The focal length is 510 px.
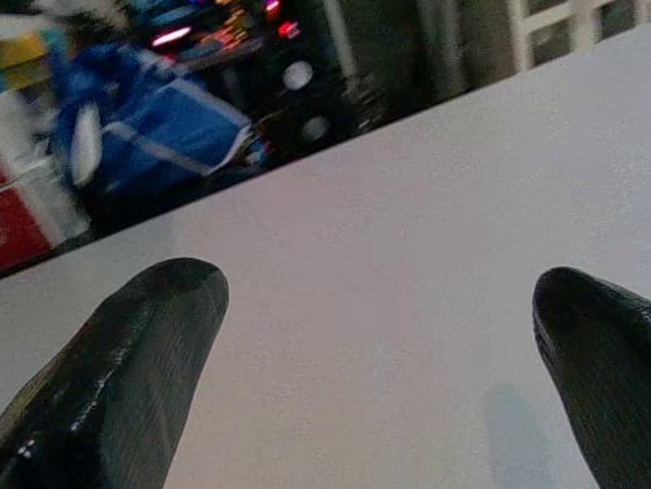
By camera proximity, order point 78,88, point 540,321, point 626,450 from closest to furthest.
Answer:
point 626,450 → point 540,321 → point 78,88

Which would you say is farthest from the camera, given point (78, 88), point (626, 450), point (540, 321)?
point (78, 88)

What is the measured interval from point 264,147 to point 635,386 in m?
0.95

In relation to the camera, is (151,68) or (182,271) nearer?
(182,271)

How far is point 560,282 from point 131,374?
7.4cm

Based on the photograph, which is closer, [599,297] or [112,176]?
[599,297]

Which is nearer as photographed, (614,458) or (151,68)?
(614,458)

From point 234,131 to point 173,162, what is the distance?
0.378 feet

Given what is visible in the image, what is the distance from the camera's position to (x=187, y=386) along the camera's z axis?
3.39 inches

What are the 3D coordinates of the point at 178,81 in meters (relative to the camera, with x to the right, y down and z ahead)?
(-0.247, -0.275, 0.852)

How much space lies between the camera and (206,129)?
2.802 feet

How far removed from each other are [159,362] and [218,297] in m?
0.03

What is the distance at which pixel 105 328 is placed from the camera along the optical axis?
2.77 inches

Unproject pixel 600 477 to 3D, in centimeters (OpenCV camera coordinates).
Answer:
(4.5, 3.8, 8.1)

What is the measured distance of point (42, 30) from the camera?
952 millimetres

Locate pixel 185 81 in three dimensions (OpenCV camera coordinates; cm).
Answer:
(-23.8, -27.7, 85.7)

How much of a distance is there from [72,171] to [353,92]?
548 mm

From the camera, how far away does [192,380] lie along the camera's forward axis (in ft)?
0.29

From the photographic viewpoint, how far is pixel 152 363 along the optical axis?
0.07 metres

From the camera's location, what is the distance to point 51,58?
0.83 meters

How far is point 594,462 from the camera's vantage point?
82 mm

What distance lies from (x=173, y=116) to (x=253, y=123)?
0.22 meters

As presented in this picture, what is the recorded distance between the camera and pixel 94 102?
831mm
